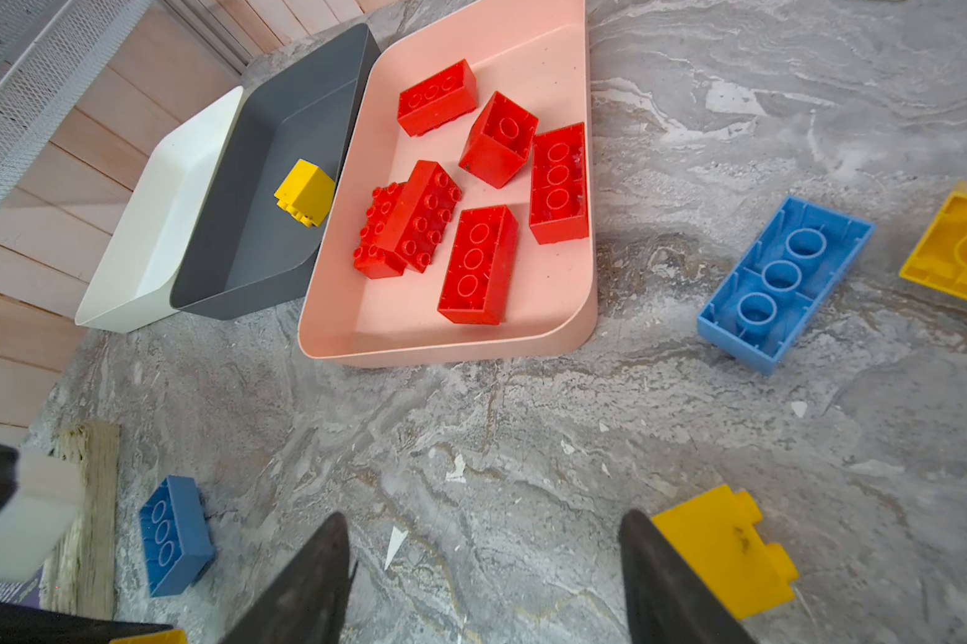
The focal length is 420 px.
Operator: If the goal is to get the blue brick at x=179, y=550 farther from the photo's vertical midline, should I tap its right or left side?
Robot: Right.
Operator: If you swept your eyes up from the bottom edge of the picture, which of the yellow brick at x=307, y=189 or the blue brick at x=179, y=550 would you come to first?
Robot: The blue brick.
